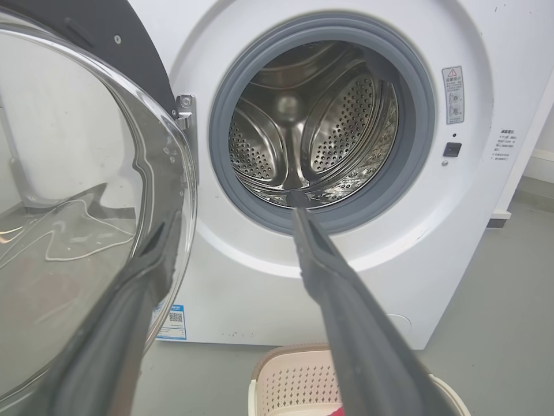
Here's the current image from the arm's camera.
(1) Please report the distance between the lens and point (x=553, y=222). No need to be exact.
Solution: 1.35 m
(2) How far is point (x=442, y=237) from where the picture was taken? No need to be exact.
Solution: 0.53 m
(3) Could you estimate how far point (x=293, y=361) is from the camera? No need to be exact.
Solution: 0.53 m
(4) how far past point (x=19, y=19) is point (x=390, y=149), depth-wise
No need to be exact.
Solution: 0.34 m
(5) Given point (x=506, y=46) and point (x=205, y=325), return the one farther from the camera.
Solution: point (x=205, y=325)
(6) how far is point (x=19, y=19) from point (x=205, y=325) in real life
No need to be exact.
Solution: 0.59 m
